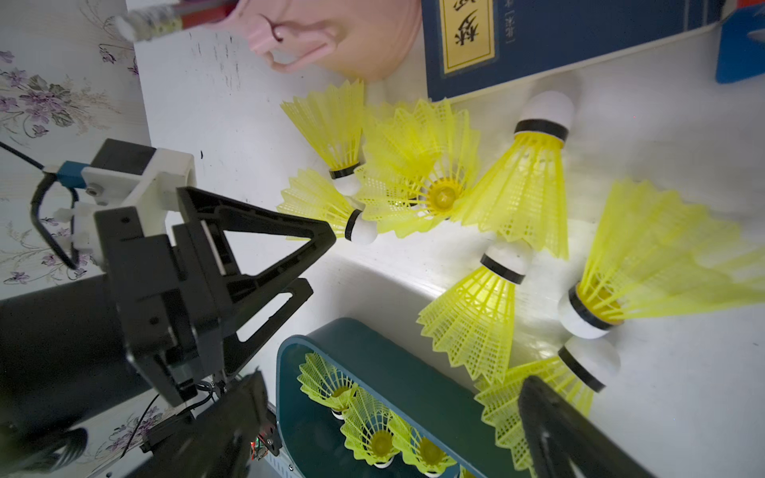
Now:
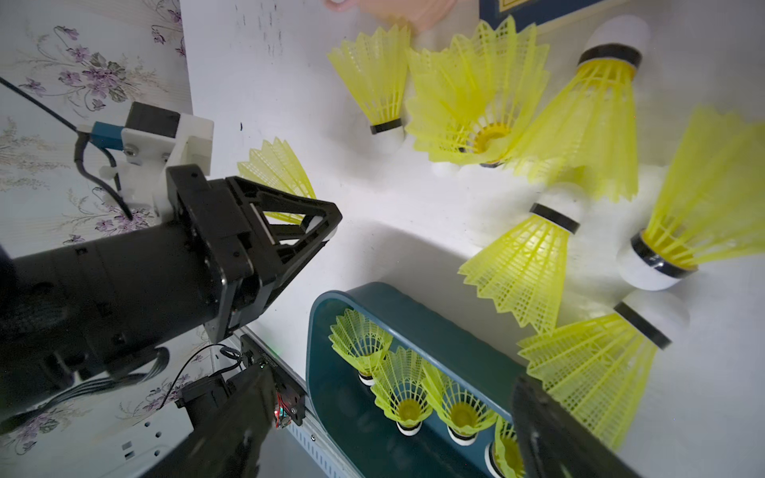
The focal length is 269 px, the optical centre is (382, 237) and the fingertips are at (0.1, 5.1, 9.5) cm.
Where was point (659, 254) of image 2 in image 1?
[591, 310]
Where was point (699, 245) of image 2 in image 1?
[622, 303]
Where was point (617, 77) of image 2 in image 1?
[547, 148]
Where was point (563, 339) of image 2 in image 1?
[514, 384]
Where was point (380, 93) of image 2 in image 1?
[337, 142]
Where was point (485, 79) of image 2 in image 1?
[431, 144]
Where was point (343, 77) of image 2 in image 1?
[299, 127]
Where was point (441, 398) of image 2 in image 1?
[409, 434]
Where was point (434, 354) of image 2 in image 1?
[395, 402]
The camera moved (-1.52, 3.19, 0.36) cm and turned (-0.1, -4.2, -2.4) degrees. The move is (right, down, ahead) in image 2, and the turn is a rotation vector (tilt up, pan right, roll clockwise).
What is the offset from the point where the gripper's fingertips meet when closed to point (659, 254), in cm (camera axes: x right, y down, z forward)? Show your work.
Match in image 1: (591, 310)
Lens distortion: small
With the camera's turn undone = (591, 310) rotated by (0.1, 4.2, 2.4) degrees = (621, 324)
Shift in y = 324 - 254 = 70 px
Pixels from centre = 324 - 237 = 87 px
Depth = (focal length · move down - pixels from centre · move ahead) / shift = (269 · 3.19 - 87 · 0.36) / 70 = (858.11 - 31.32) / 70 = 826.79 / 70 = 11.8 cm
Right of the camera = (x - centre x) · depth / focal length = (659 - 382) · 11.8 / 269 = 12.2 cm
Down from the camera = (y - centre y) · depth / focal length = (254 - 237) · 11.8 / 269 = 0.7 cm
From the fingertips = (right, down, depth) - fingertips = (12.2, 0.7, 11.8) - (0.1, 5.1, 9.5) = (12.1, -4.4, 2.3) cm
Would closing now pinch that exact spot? no
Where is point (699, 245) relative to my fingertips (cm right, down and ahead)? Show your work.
Match in image 1: (622, 303)
Lens distortion: small
With the camera's turn undone = (622, 303) rotated by (0.1, 4.2, 2.4) degrees = (657, 318)
Shift in y = 318 - 245 = 73 px
Pixels from centre = 318 - 237 = 81 px
Depth = (focal length · move down - pixels from centre · move ahead) / shift = (269 · 3.19 - 81 · 0.36) / 73 = (858.11 - 29.16) / 73 = 828.95 / 73 = 11.4 cm
Right of the camera = (x - centre x) · depth / focal length = (699 - 382) · 11.4 / 269 = 13.4 cm
Down from the camera = (y - centre y) · depth / focal length = (245 - 237) · 11.4 / 269 = 0.3 cm
From the fingertips = (right, down, depth) - fingertips = (13.4, 0.3, 11.4) - (0.1, 5.1, 9.5) = (13.3, -4.8, 1.9) cm
Would closing now pinch that exact spot? no
